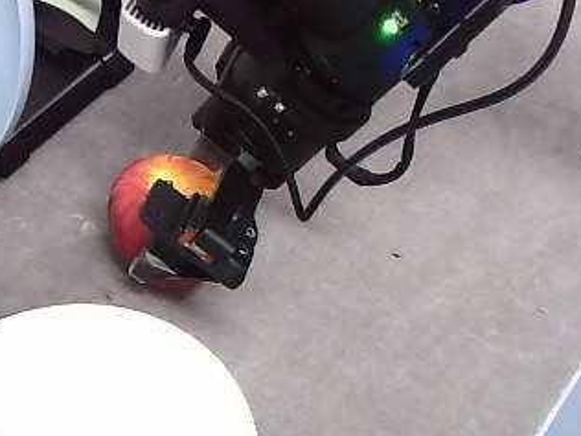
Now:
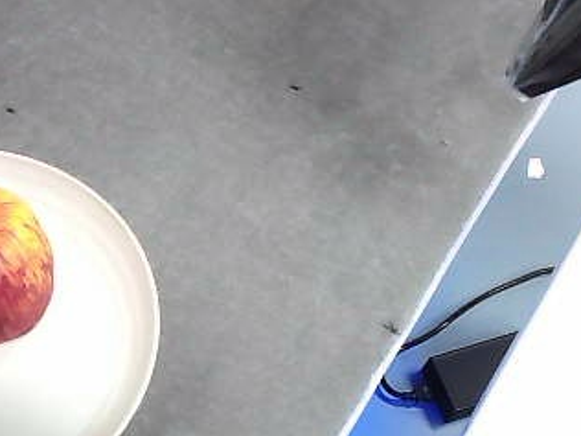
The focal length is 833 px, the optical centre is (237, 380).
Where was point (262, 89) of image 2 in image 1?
[364, 255]
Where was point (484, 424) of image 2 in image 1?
out of view
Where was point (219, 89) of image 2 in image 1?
[324, 254]
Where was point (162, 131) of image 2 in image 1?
[269, 292]
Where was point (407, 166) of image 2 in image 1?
[504, 331]
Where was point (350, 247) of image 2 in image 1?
[447, 407]
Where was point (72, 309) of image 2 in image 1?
out of view
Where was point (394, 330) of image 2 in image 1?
out of view
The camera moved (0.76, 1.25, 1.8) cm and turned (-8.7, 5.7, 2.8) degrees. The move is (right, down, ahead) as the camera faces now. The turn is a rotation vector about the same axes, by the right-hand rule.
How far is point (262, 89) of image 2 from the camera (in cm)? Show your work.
In image 1: (364, 255)
Lens distortion: small
With the camera's turn undone = (364, 255) rotated by (8.7, -5.7, -2.8) degrees = (274, 119)
Disparity in y = 119 - 89 = 30 px
Pixels from centre = 119 - 380 = -261 px
Depth = (focal length * move down - pixels from centre * move ahead) / disparity = (833 * 1.25 - (-261) * 1.8) / 30 = (1041.25 - (-469.8)) / 30 = 1511.05 / 30 = 50.4 cm
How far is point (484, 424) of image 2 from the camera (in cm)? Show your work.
In image 1: out of view, so can't triangulate
Depth by eye ~ 42.0 cm
